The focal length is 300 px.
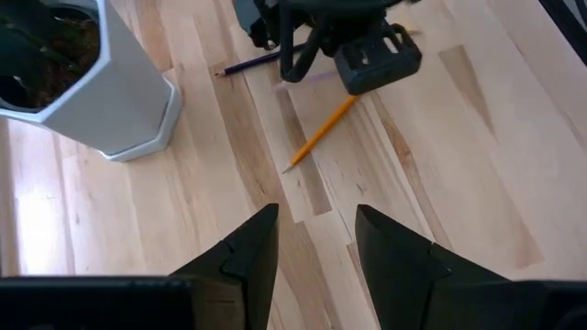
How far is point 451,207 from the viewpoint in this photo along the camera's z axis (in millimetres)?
317

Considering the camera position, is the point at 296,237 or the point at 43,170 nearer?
the point at 296,237

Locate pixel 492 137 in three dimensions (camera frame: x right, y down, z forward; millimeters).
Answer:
(220, -33, 327)

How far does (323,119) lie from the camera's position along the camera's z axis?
35.7 centimetres

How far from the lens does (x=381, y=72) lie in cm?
20.6

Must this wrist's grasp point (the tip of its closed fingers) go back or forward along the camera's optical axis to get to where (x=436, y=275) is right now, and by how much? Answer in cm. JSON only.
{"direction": "back", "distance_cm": 4.9}

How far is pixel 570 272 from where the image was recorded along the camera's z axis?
290mm

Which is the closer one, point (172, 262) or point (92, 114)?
point (92, 114)

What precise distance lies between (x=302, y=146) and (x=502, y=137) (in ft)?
0.731

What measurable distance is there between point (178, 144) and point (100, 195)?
0.386 ft

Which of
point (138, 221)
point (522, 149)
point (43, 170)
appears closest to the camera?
point (522, 149)

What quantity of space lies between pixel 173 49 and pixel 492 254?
0.461 meters

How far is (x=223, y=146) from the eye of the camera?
36.6cm

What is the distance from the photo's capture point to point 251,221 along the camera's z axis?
8.8 cm

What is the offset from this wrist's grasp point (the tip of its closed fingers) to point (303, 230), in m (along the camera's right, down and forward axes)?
(-0.002, 0.051, 0.222)

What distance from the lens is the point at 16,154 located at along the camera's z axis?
401mm

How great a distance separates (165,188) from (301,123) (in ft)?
0.603

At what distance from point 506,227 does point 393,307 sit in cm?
30.1

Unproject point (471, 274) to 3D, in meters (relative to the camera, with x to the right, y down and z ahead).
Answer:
(0.036, 0.022, 0.061)

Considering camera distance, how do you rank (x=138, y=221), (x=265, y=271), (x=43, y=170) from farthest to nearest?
(x=43, y=170)
(x=138, y=221)
(x=265, y=271)

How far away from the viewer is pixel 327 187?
0.339 m

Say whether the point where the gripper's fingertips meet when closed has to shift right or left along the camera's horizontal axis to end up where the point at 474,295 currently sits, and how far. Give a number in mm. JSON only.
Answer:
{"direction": "right", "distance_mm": 20}

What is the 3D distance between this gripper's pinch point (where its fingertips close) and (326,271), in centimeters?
23.1

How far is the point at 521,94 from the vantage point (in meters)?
0.333

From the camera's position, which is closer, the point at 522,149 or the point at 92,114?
the point at 92,114

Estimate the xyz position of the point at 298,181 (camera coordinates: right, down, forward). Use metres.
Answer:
(0.004, 0.016, 0.344)

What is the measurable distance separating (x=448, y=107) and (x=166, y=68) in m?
0.363
